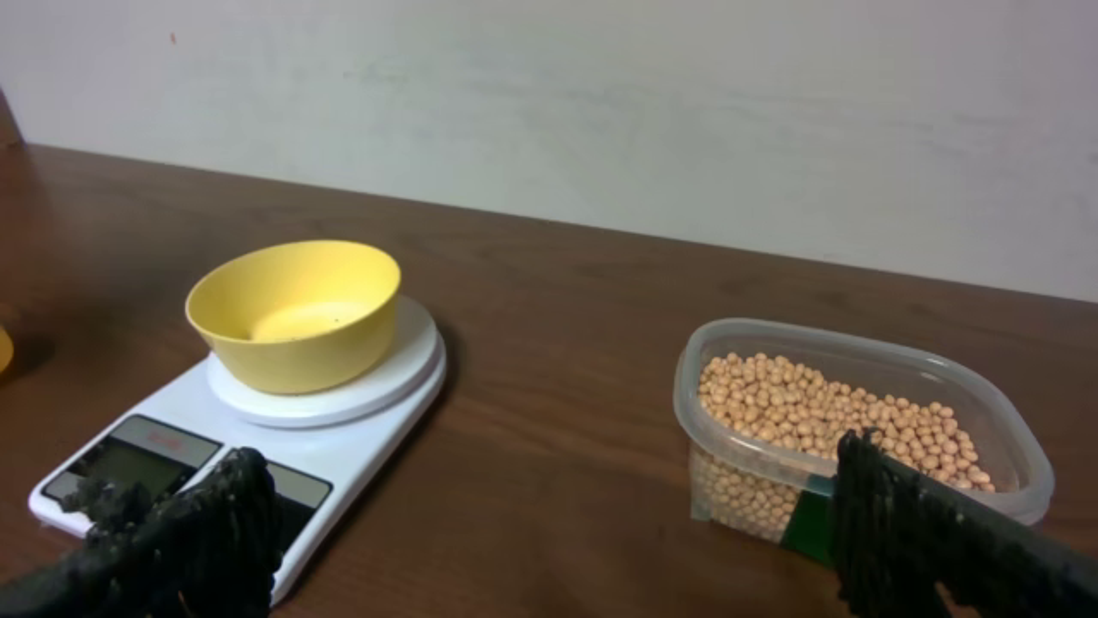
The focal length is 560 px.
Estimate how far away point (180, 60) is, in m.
0.68
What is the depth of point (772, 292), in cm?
50.3
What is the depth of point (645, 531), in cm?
28.7
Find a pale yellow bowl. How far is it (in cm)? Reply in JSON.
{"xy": [292, 309], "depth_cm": 36.8}
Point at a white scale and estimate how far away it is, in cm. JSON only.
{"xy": [326, 435], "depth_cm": 30.7}
